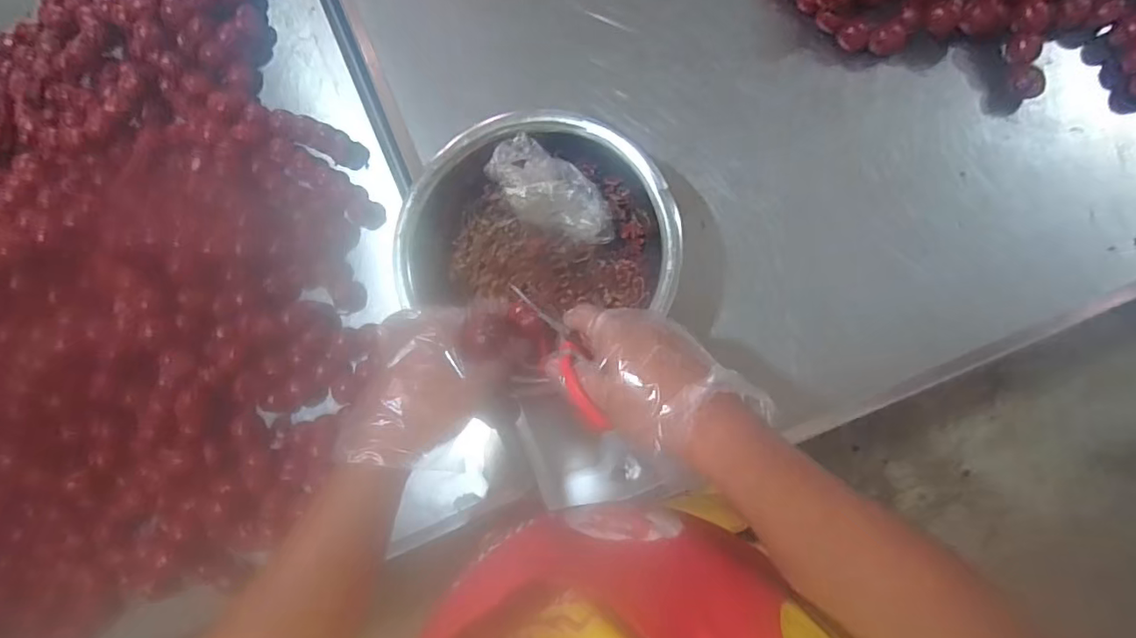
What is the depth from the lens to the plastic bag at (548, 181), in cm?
56.9
